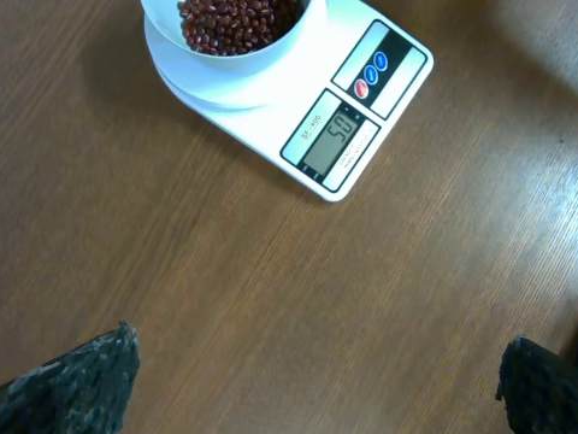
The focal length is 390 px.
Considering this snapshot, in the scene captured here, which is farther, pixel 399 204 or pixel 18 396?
pixel 399 204

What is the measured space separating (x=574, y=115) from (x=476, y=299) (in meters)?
0.18

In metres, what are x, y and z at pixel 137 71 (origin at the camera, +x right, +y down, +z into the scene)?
(-0.131, -0.127, 0.355)

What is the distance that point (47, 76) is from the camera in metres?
0.36

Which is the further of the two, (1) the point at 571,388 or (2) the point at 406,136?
(2) the point at 406,136

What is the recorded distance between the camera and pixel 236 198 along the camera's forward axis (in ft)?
1.09

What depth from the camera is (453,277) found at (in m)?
0.31

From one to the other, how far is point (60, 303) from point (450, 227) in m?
0.33

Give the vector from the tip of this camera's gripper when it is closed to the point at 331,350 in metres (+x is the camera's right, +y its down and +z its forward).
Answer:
(0.026, 0.073, 0.216)

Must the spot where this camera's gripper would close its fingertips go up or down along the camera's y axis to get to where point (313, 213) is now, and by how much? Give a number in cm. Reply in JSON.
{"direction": "up", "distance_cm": 3.6}

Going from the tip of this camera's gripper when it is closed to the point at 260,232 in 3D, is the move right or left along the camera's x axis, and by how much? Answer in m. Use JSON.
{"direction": "left", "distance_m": 0.031}

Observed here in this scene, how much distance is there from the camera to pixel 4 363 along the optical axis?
1.094ft

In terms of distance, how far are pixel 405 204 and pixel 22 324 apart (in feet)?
1.08

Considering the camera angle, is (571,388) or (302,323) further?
(302,323)

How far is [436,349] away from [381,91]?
214 mm

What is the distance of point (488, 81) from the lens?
0.33 metres

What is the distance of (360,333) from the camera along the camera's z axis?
0.31 metres

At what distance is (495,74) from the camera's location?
0.33m

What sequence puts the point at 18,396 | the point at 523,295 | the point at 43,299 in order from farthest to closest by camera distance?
the point at 43,299 → the point at 523,295 → the point at 18,396

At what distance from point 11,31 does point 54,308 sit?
9.74 inches

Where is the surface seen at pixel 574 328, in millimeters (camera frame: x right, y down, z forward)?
(233, 91, 295)

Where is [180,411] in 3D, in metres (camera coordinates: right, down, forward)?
(-0.085, 0.154, 0.316)

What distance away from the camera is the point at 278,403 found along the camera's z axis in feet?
1.02

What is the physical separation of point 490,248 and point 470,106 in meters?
0.12

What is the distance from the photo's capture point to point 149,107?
350 mm

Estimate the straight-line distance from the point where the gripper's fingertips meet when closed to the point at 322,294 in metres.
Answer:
0.23

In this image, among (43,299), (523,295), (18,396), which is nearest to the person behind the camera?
(18,396)
